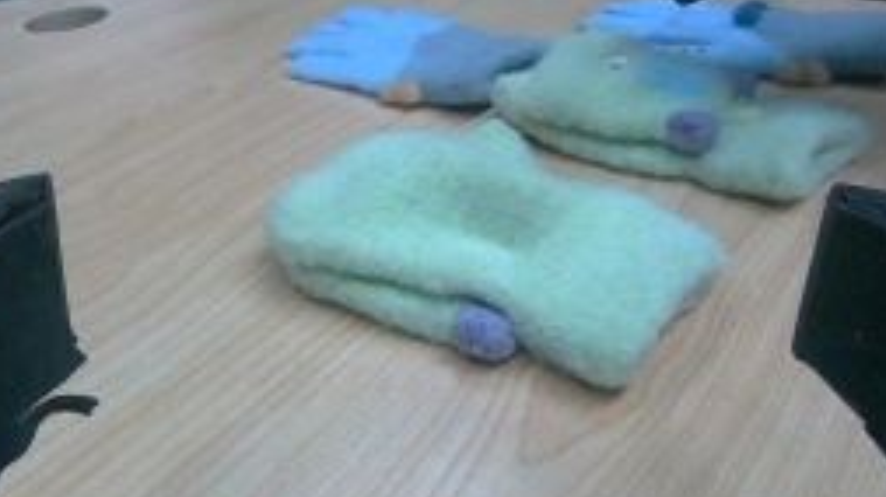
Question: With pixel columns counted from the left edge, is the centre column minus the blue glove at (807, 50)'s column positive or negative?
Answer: negative

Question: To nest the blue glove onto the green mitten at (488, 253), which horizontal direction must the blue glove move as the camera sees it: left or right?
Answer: left

